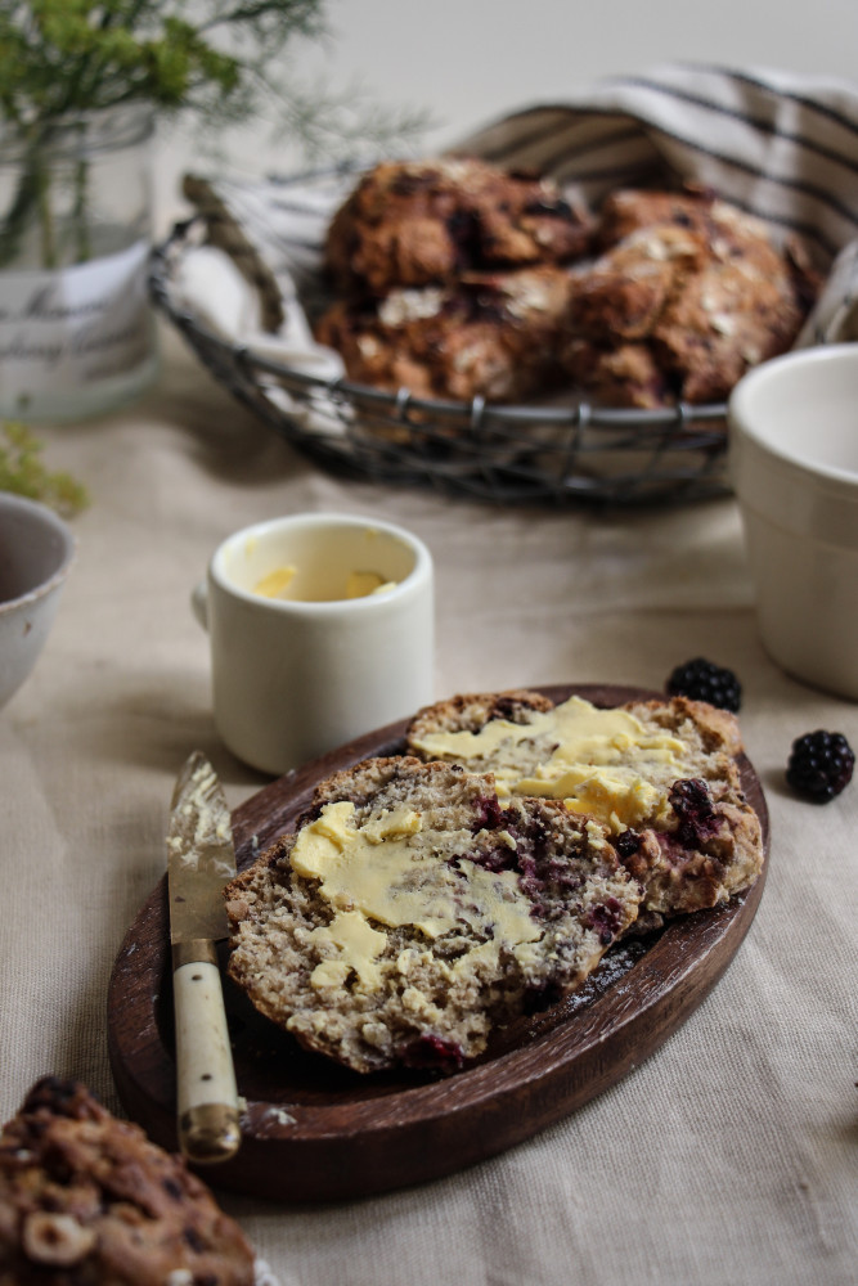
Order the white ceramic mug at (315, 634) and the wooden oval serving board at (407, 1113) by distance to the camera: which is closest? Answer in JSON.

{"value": "wooden oval serving board"}

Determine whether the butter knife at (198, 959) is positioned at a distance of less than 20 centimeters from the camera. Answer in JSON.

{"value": false}

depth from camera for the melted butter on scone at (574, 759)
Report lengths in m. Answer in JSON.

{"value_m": 0.456}

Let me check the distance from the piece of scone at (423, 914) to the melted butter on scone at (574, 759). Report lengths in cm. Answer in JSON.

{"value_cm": 7.0}

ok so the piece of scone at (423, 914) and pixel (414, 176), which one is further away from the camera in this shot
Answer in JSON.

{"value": "pixel (414, 176)"}

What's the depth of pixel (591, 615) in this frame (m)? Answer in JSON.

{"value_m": 0.613}

